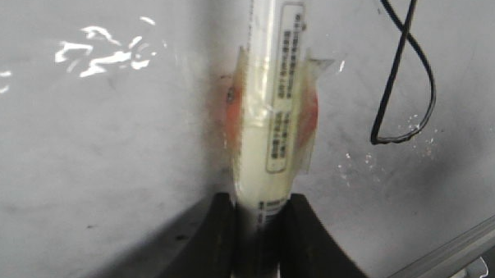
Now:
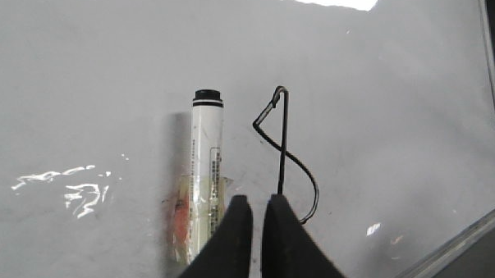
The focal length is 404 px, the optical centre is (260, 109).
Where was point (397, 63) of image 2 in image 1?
out of view
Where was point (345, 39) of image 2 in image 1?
out of view
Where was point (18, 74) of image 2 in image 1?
out of view
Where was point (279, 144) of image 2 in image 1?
[402, 20]
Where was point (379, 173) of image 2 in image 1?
out of view
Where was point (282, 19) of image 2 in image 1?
out of view
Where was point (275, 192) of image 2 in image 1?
[381, 92]
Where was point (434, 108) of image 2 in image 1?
out of view
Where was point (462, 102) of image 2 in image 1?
out of view
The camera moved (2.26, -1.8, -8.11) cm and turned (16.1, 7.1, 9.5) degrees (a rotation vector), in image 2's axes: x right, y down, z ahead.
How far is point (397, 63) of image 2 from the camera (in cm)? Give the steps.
In image 1: out of view, so can't triangulate
Depth by eye ≈ 38.0 cm
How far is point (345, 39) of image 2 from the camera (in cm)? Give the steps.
In image 1: out of view, so can't triangulate
Depth by eye ≈ 32.5 cm
